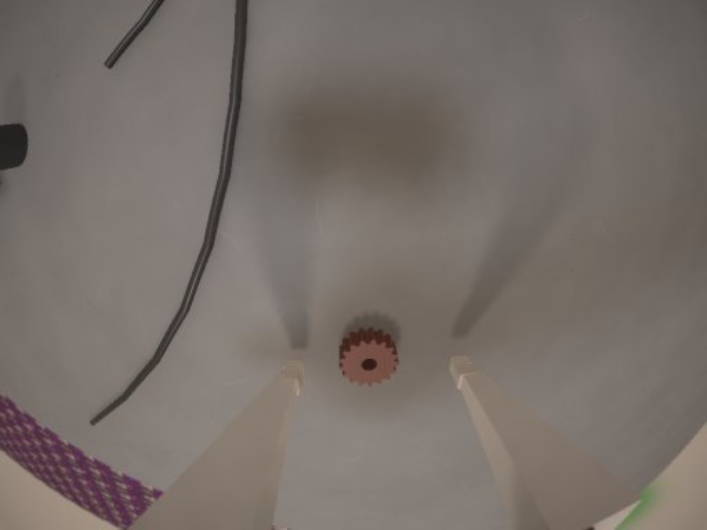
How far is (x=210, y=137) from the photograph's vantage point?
10.4cm

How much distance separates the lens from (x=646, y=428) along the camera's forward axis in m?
0.214

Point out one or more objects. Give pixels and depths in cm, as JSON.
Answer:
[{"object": "gear", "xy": [363, 349], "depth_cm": 12.8}]

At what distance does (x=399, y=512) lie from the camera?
20.9 cm

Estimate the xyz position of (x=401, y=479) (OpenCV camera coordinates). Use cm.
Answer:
(3.4, 15.1, 18.6)

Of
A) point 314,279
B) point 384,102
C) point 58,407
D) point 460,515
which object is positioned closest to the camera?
point 384,102

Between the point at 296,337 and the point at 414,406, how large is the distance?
76mm

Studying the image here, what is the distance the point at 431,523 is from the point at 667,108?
37.4cm

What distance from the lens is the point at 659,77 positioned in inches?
3.64

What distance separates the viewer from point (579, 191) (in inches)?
4.59

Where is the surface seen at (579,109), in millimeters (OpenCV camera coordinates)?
(100, -69, 103)

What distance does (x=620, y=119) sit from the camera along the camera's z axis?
4.07 inches

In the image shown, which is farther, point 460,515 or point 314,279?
point 460,515

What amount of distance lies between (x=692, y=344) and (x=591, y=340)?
18.6 centimetres

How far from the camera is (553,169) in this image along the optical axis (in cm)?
11.3

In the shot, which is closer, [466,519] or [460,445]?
[460,445]

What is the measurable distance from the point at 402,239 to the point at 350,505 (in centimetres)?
21.5

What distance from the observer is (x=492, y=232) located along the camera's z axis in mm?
122
